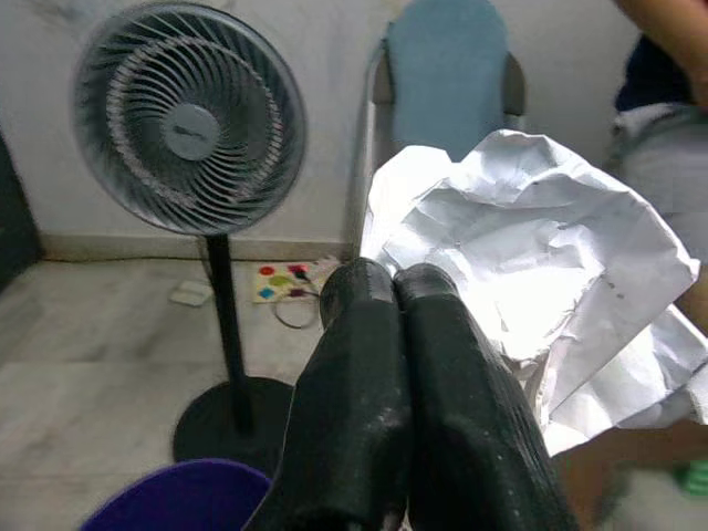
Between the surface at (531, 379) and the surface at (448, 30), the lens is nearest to the surface at (531, 379).
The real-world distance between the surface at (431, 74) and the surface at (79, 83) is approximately 78.7 centimeters.
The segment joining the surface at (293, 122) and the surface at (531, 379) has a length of 44.0 centimeters.
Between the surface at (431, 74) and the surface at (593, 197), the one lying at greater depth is the surface at (431, 74).
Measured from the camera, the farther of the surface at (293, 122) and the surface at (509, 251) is the surface at (293, 122).
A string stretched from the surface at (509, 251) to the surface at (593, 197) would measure 2.4 centimeters.
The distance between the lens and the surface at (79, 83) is 45.4 centimeters.
